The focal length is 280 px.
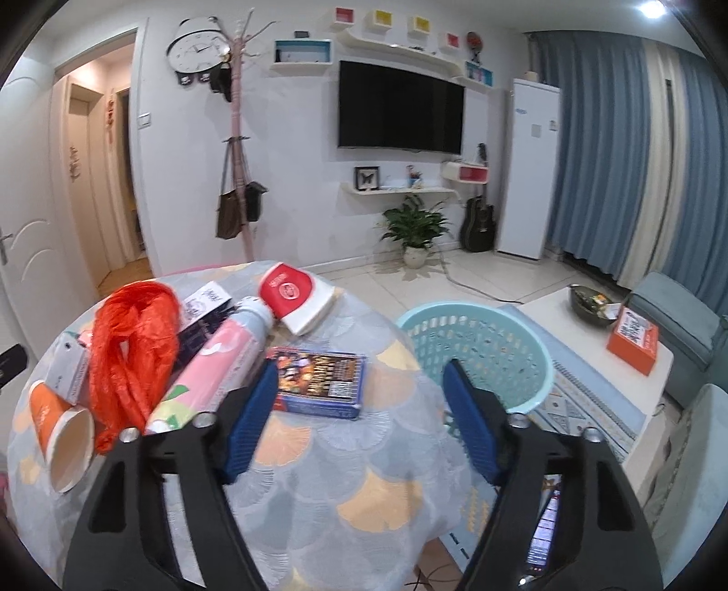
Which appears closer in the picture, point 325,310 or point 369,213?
point 325,310

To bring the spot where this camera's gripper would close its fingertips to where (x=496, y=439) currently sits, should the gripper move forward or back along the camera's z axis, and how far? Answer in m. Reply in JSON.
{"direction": "back", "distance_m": 0.064}

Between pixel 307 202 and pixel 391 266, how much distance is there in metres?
0.790

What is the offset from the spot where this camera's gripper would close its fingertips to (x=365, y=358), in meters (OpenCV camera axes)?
(0.000, 0.019, 0.112)

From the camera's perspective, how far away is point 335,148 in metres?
1.633

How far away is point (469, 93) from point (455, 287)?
5.477 ft

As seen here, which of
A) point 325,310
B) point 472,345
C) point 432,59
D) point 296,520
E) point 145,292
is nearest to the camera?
point 296,520

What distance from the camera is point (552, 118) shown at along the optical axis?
160.0cm

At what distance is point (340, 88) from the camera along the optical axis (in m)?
1.390

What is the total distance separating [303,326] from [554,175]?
99.92 inches

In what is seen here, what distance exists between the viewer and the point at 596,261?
6.196 feet

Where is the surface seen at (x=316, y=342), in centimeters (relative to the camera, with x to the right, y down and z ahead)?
(-4.9, 4.8, 28.5)

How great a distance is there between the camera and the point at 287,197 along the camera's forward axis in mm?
1666

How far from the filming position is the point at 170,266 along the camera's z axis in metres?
1.511

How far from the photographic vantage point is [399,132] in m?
1.689

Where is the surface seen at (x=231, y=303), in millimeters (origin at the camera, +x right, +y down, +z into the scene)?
(-138, 8, 269)

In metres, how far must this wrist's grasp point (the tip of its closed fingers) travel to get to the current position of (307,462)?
0.102

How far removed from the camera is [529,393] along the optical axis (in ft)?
1.201

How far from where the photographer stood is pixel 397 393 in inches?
8.92

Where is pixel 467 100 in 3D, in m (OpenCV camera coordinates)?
(0.864, -1.635, 1.812)

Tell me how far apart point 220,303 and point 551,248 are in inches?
115.16

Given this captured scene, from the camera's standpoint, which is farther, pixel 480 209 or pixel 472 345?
pixel 480 209

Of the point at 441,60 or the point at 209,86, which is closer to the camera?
the point at 209,86

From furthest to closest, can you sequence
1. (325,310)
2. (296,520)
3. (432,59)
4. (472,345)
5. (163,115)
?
(432,59), (163,115), (472,345), (325,310), (296,520)

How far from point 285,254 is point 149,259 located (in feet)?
3.147

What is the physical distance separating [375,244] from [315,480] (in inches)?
78.84

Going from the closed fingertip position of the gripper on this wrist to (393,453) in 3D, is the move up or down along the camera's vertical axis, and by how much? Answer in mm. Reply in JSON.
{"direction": "down", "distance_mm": 78}
